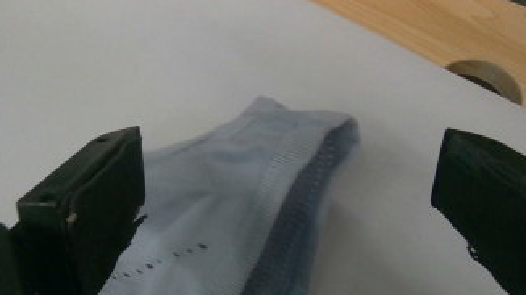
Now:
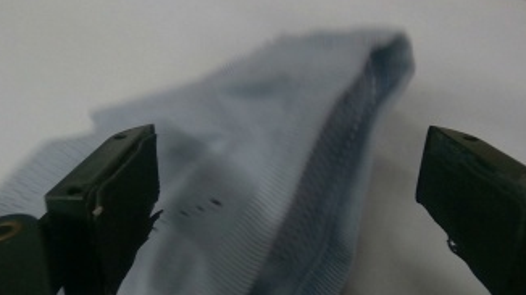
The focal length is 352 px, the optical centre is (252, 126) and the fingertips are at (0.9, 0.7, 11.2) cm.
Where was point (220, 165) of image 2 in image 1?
[206, 215]
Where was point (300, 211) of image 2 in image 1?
[271, 252]
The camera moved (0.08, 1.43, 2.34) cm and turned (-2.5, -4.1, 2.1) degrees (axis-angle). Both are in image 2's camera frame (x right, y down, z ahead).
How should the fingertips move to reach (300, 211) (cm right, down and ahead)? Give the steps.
In image 1: (271, 252)
Lens distortion: small
With the camera's turn undone = (271, 252) rotated by (2.5, 4.1, -2.1) degrees = (300, 234)
Parallax in y = 234 − 211 = 23 px
Pixels from centre = 234 − 126 = 108 px
Depth = (focal length × move down − pixels from centre × move ahead) ÷ parallax = (352 × 1.43 − 108 × 2.34) ÷ 23 = (503.36 − 252.72) ÷ 23 = 250.64 ÷ 23 = 10.9 cm
Right of the camera = (x − centre x) × depth ÷ focal length = (300 − 252) × 10.9 ÷ 352 = 1.5 cm
Down from the camera = (y − centre y) × depth ÷ focal length = (211 − 126) × 10.9 ÷ 352 = 2.6 cm
From the fingertips = (right, down, depth) − fingertips = (1.5, 2.6, 10.9) − (0.9, 0.7, 11.2) = (0.6, 1.9, -0.3) cm
Between the fingers? maybe
